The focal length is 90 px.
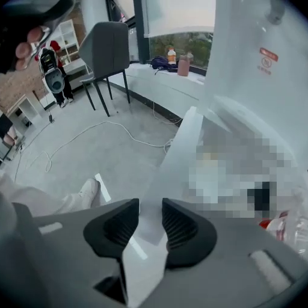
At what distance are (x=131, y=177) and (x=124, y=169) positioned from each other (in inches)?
2.74

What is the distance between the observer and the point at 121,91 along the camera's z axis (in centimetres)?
124.8

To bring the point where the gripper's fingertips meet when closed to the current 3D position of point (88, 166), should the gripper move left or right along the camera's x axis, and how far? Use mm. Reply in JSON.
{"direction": "left", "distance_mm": 454}

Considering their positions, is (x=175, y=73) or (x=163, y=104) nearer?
(x=175, y=73)

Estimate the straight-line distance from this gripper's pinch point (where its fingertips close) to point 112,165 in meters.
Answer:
0.53

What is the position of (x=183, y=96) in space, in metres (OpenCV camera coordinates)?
(0.199, -0.385, 0.542)

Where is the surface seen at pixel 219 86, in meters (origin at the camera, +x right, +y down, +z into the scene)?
(0.132, -0.135, 0.136)

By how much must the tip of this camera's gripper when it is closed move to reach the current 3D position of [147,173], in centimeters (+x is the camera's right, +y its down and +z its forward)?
(-2.9, 6.0, 42.9)

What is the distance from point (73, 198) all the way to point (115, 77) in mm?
1644

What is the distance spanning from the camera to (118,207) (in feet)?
0.26

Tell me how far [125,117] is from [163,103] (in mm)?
390

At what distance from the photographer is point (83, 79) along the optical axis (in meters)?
0.56

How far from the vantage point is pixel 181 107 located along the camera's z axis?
0.61 metres

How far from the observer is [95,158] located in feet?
1.93

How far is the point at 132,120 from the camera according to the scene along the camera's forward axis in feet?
2.68

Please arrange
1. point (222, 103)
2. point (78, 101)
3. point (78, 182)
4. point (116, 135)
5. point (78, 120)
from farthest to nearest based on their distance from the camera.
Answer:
point (78, 101) > point (78, 120) > point (116, 135) > point (78, 182) > point (222, 103)

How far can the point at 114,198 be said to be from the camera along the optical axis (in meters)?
0.45

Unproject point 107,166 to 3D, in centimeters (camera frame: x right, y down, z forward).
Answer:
(-30.8, 8.2, 55.7)

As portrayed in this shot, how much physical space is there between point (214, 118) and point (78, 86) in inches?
127.42

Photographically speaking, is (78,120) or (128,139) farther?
(78,120)

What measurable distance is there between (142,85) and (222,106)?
0.92 metres

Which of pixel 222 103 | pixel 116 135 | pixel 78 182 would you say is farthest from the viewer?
pixel 116 135

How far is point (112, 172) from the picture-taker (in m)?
0.54

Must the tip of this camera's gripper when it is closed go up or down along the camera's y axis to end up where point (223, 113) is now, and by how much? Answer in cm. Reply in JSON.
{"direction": "up", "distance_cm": 13.5}

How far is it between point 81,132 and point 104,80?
181.0cm

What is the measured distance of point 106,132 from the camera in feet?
2.42

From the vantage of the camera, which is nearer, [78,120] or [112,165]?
[112,165]
